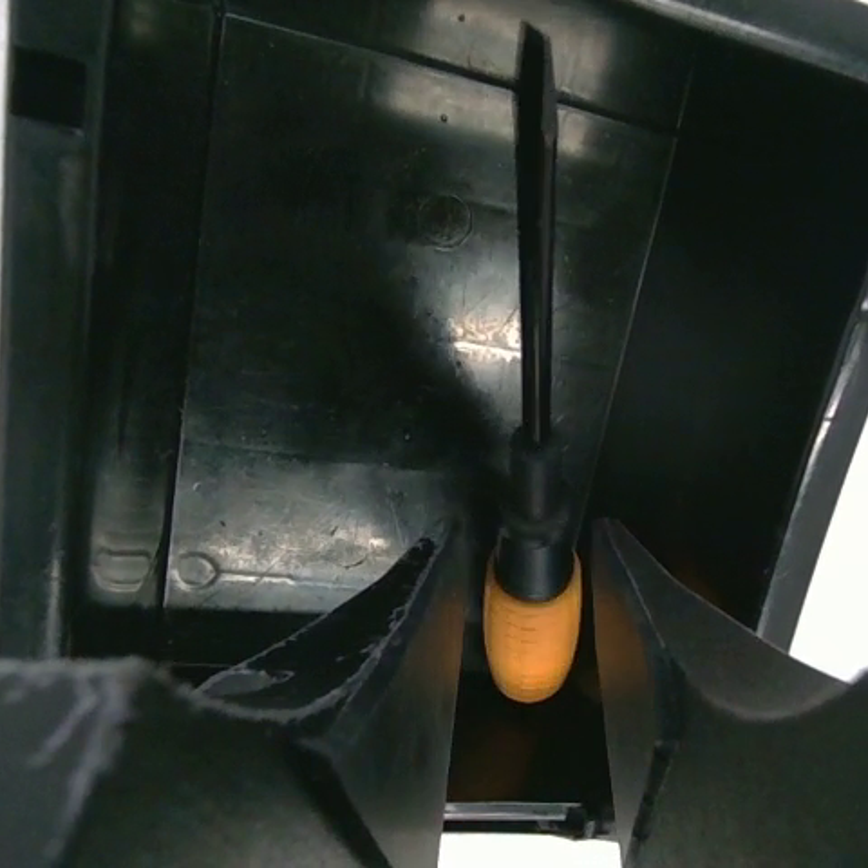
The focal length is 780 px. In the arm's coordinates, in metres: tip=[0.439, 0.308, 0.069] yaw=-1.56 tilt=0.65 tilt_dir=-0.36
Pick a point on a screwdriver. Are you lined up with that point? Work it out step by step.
Screwdriver: pixel (528, 633)
Going straight down, the gripper lands at: (530, 534)
Offset right in the image ~ 0.000 m
Offset up in the image ~ -0.022 m
Image right, in the arm's axes = (cos(yaw), sin(yaw)) = (cos(-1.56), sin(-1.56)) = (0.011, -1.000)
Image up, in the arm's axes = (-sin(yaw), cos(yaw)) = (1.000, 0.011)
Move = offset right * image right + offset up * image up = 0.000 * (0.011, -1.000) + (-0.022) * (1.000, 0.011) = (-0.022, 0.000) m
Goal = tip + move = (0.439, 0.308) + (-0.022, 0.000) = (0.417, 0.308) m
Length of the move = sqrt((-0.022)**2 + 0.000**2) = 0.022 m
Lined up (within 0.02 m)? 0.022 >= 0.02, so no
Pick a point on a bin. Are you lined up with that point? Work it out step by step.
Bin: pixel (40, 362)
Going straight down, the gripper lands at: (530, 534)
Offset right in the image ~ -0.069 m
Offset up in the image ~ 0.042 m
Image right, in the arm's axes = (cos(yaw), sin(yaw)) = (cos(-1.56), sin(-1.56)) = (0.011, -1.000)
Image up, in the arm's axes = (-sin(yaw), cos(yaw)) = (1.000, 0.011)
Move = offset right * image right + offset up * image up = -0.069 * (0.011, -1.000) + 0.042 * (1.000, 0.011) = (0.041, 0.069) m
Goal = tip + move = (0.439, 0.308) + (0.041, 0.069) = (0.480, 0.377) m
Length of the move = sqrt(0.041**2 + 0.069**2) = 0.080 m
Lined up (within 0.02 m)? 0.080 >= 0.02, so no
